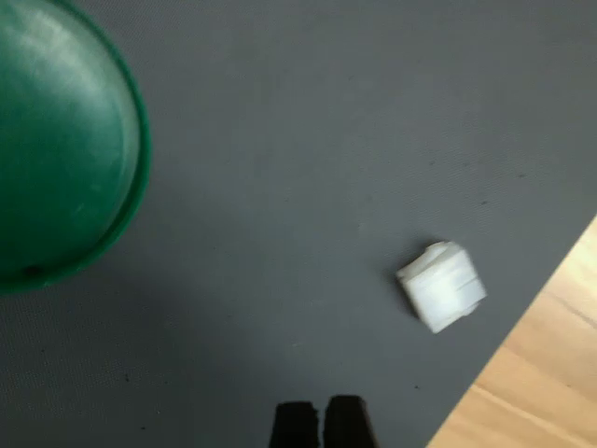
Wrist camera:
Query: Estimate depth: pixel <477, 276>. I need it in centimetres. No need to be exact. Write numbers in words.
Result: Twenty-three centimetres.
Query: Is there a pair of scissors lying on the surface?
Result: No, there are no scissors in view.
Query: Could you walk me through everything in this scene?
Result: A dark grey surface fills most of the view, with a round green object cut off at the left edge and a small white blocky object towards the right. Light wood shows in the lower right corner. Two dark gripper tips poke in at the bottom.
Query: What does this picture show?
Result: It shows a grey surface seen from above with a round green item and a small white block on it, beside some pale wood.
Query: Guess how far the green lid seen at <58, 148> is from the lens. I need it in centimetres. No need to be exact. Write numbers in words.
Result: Seventeen centimetres.
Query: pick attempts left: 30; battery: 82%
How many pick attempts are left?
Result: There are 30 pick attempts left.
